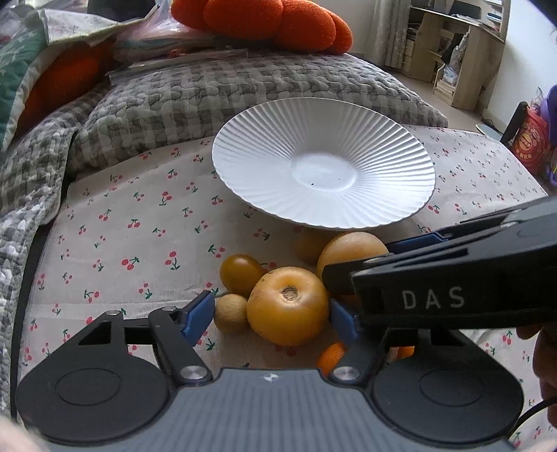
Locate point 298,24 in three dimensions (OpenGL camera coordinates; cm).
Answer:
(4.5, 34.3, -31.0)

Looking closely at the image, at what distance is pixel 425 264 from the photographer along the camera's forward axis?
2.40 inches

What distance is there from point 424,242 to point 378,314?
0.280ft

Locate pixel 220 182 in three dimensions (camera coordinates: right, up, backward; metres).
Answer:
(-0.050, 0.056, -0.254)

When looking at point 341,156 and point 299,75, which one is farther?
point 299,75

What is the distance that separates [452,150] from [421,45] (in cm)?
212.0

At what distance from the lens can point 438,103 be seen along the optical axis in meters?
1.365

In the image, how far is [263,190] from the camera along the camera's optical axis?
20.6cm

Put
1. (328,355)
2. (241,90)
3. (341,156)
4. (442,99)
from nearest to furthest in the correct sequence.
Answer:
(328,355) → (341,156) → (241,90) → (442,99)

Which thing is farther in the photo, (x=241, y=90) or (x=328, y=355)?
(x=241, y=90)

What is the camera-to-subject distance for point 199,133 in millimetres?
298

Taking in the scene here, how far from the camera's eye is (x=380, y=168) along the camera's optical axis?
0.782 ft

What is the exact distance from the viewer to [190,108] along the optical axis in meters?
0.279

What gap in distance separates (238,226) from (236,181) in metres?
0.040

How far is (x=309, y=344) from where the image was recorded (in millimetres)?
159

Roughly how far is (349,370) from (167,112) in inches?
12.60

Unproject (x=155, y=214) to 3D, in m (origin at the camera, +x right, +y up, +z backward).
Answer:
(-0.110, 0.023, -0.232)

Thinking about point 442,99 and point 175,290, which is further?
point 442,99

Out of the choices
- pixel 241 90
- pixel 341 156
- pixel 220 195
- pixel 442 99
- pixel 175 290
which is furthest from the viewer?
pixel 442 99

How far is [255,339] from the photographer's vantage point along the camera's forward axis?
0.162 metres

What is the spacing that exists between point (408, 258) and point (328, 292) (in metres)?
0.075

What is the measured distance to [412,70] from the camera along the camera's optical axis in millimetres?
1638

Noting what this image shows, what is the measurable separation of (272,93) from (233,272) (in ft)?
0.808
